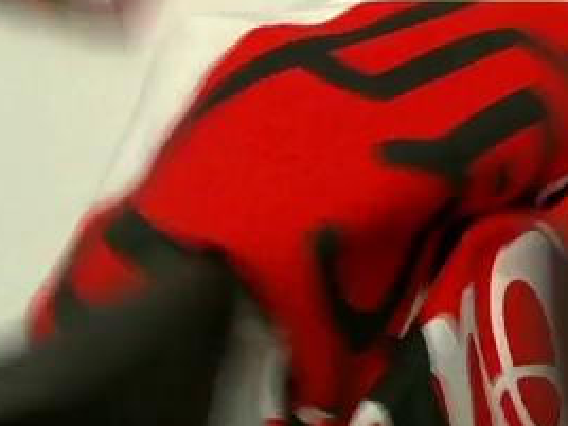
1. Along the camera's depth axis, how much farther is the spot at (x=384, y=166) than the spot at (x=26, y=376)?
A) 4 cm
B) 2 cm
A) 4 cm
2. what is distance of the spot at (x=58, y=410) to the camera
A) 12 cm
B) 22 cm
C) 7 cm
C) 7 cm
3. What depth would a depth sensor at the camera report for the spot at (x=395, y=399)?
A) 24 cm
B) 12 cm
B) 12 cm
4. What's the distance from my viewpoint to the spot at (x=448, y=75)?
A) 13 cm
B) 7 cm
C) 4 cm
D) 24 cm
A) 13 cm
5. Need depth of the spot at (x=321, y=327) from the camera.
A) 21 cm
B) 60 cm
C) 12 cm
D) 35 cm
C) 12 cm
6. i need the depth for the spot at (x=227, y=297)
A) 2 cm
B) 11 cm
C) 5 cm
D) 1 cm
B) 11 cm
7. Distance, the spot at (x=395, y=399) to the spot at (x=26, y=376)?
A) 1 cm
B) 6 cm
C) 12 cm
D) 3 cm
B) 6 cm
